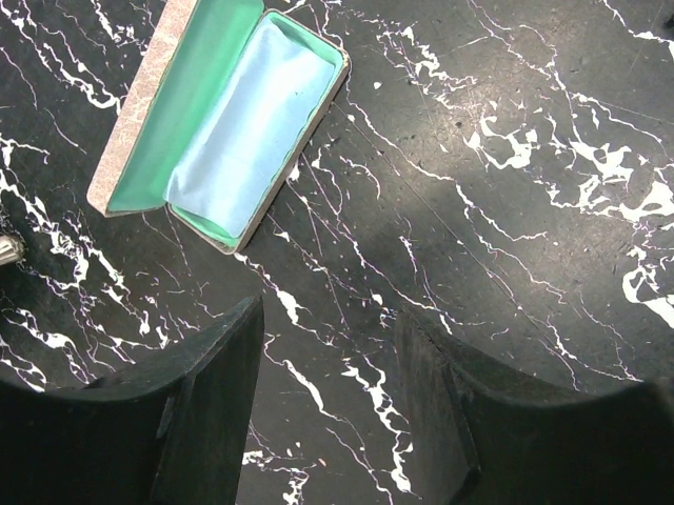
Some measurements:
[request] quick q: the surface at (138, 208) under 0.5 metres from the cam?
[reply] Yes.
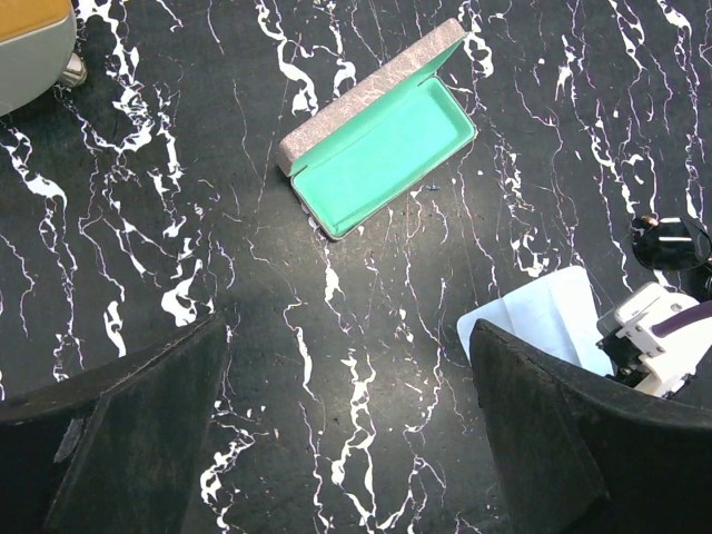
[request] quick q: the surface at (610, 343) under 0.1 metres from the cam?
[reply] No.
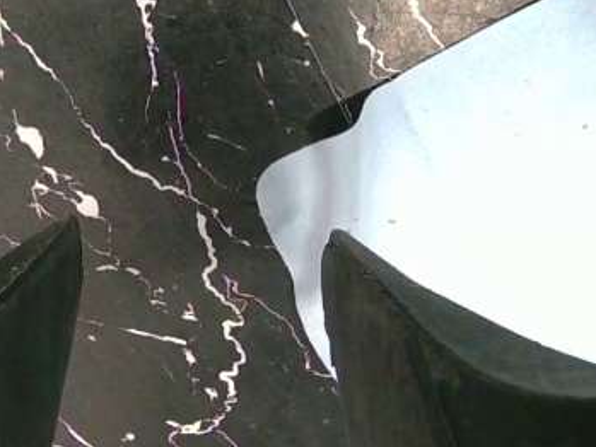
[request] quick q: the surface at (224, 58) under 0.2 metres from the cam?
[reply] Yes.
